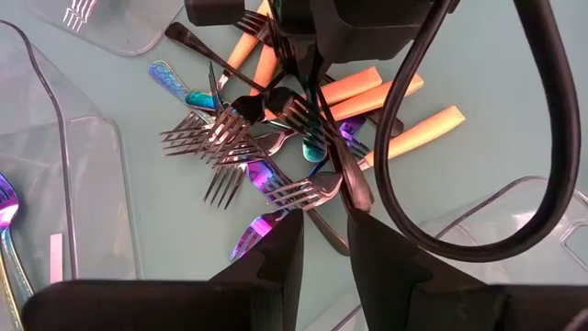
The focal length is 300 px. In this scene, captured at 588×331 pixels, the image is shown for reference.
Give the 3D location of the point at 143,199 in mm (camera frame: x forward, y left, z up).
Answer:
(263, 136, -27)

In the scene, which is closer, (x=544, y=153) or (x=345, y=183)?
(x=345, y=183)

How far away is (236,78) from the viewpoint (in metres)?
0.292

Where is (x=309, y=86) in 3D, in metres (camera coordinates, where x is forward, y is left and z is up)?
(0.262, -0.011, 0.072)

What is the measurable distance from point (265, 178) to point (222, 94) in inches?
3.76

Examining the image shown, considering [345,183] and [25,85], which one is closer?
[345,183]

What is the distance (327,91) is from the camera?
0.267 m

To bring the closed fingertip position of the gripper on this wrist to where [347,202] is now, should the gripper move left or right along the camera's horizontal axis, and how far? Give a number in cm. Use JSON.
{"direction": "right", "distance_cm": 3.1}

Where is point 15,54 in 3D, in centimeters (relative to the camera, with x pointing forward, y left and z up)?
(29.2, 27.9, 11.3)

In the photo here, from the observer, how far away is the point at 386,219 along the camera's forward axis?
264mm

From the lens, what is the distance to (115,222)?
257 mm

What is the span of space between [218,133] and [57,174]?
0.488ft

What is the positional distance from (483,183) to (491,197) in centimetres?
1.4

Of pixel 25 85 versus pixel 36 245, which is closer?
pixel 36 245

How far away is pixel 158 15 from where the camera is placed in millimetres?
308

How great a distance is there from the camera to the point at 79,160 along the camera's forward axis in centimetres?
26.9

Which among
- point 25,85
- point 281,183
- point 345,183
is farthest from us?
point 25,85

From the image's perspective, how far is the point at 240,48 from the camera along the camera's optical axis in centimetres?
29.0

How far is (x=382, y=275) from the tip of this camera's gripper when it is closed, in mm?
40

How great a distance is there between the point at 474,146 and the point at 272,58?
21.2cm

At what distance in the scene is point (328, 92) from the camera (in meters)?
0.267

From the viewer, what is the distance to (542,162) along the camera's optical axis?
28.2 centimetres

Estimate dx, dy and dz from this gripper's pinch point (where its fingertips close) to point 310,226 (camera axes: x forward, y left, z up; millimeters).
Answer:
(152, -1, -32)

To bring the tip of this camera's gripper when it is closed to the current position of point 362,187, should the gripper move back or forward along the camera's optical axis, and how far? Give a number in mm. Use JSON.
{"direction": "forward", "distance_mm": 123}

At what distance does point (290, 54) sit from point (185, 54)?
4.29 inches

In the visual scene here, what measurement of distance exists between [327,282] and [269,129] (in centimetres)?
14.3

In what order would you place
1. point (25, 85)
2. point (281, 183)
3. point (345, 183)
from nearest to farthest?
point (345, 183) → point (281, 183) → point (25, 85)
